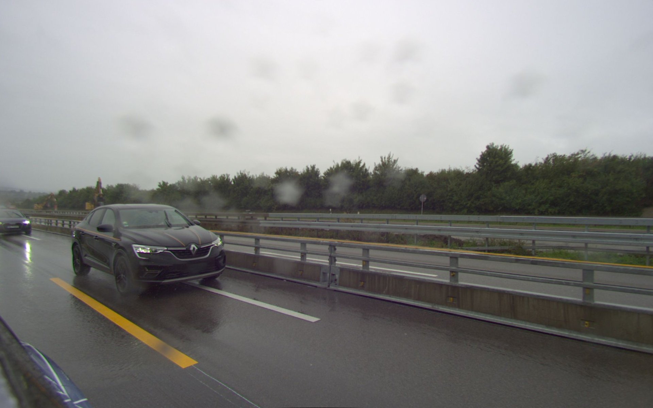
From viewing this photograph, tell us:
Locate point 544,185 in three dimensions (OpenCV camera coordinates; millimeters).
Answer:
(20980, -1629, 31894)

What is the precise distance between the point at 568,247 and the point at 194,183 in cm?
7261

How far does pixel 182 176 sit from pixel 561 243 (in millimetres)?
80475

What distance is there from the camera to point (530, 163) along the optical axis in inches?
1328

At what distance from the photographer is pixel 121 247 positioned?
622 centimetres

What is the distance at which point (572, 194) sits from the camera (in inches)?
1180

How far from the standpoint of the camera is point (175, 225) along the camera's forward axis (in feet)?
21.7

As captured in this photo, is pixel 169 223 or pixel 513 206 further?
pixel 513 206

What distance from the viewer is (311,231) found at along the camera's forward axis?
709 inches

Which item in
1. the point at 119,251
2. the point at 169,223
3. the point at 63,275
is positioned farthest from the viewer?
the point at 63,275

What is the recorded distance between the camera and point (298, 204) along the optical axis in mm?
52931

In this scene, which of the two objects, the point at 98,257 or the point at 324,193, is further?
the point at 324,193

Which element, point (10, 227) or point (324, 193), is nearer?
point (10, 227)

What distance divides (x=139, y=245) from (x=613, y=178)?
35128 mm

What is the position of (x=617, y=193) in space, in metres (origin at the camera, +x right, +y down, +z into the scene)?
(24.89, -0.72, 28.52)

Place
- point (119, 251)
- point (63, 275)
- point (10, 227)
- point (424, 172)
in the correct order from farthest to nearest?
point (424, 172), point (10, 227), point (63, 275), point (119, 251)

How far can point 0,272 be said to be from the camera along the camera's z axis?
7.85 meters

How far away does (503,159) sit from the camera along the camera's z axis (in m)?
35.4

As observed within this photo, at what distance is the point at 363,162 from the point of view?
46575 mm

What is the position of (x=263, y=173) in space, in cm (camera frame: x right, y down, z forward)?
(-1059, -525, 6232)

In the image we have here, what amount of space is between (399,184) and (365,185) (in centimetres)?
508

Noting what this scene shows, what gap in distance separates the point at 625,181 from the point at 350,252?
1195 inches

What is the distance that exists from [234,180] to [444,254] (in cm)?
5970
